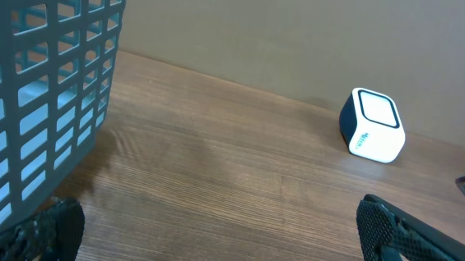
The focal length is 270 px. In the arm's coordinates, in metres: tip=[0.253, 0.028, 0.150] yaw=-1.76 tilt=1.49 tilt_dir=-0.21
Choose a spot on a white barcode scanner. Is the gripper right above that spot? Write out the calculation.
White barcode scanner: pixel (372, 130)
Spot straight below the gripper: below the picture
Offset right in the picture ~ 0.293 m
Offset up in the picture ~ 0.314 m
Picture right, in the arm's axes = (cos(yaw), sin(yaw)) = (cos(-1.76), sin(-1.76)) = (-0.188, -0.982)
Picture up, in the arm's axes = (-sin(yaw), cos(yaw)) = (0.982, -0.188)
Move = offset right * picture right + offset up * picture up = 0.293 * (-0.188, -0.982) + 0.314 * (0.982, -0.188) = (0.253, -0.347) m
Goal = tip + move = (0.253, 0.028) + (0.253, -0.347) = (0.506, -0.319) m
Length of the move = sqrt(0.253**2 + (-0.347)**2) = 0.429 m
Lined up (within 0.02 m)? 0.429 >= 0.02, so no
